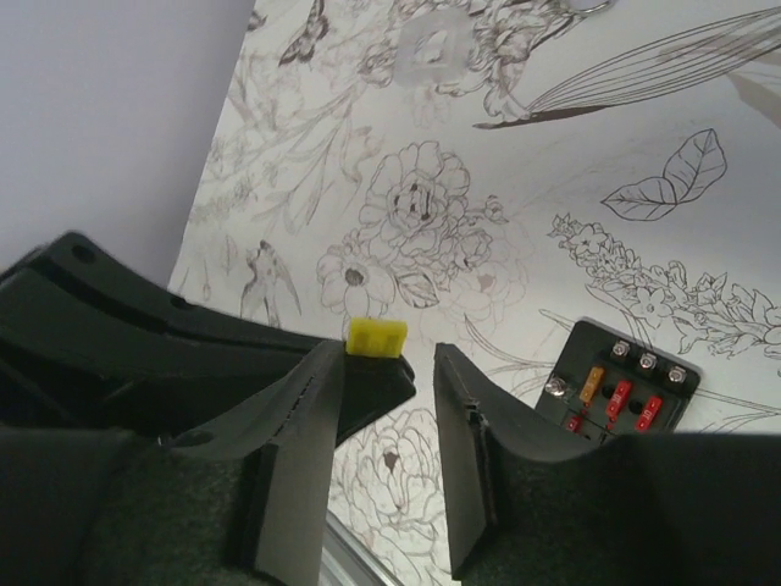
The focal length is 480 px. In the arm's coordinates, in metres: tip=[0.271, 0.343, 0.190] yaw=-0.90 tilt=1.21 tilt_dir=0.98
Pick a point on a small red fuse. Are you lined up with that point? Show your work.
Small red fuse: pixel (622, 391)
Where the gripper would land if lowered straight down: (577, 376)
Offset right in the image: about 0.031 m
Offset up in the image: about -0.009 m
Image right, in the arm's axes = (cos(yaw), sin(yaw)) = (cos(-0.90), sin(-0.90)) = (0.622, -0.783)
Image up, in the arm's axes = (-sin(yaw), cos(yaw)) = (0.783, 0.622)
Move = offset right * image right + offset up * image up = 0.031 * (0.622, -0.783) + (-0.009) * (0.783, 0.622) = (0.012, -0.030) m
New position = tip + move = (0.271, 0.343) + (0.012, -0.030) = (0.283, 0.313) m
Length of the move = sqrt(0.012^2 + (-0.030)^2) = 0.032 m
Lined up (within 0.02 m)? 0.032 >= 0.02, so no
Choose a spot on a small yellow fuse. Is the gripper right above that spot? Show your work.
Small yellow fuse: pixel (375, 338)
Where the gripper would land if lowered straight down: (577, 376)
Offset right in the image: about -0.007 m
Offset up in the image: about 0.006 m
Image right, in the arm's axes = (cos(yaw), sin(yaw)) = (cos(-0.90), sin(-0.90)) = (0.622, -0.783)
Image up, in the arm's axes = (-sin(yaw), cos(yaw)) = (0.783, 0.622)
Move = offset right * image right + offset up * image up = -0.007 * (0.622, -0.783) + 0.006 * (0.783, 0.622) = (0.000, 0.009) m
New position = tip + move = (0.271, 0.343) + (0.000, 0.009) = (0.271, 0.352) m
Length of the move = sqrt(0.000^2 + 0.009^2) = 0.009 m
Lined up (within 0.02 m)? 0.009 < 0.02, so yes
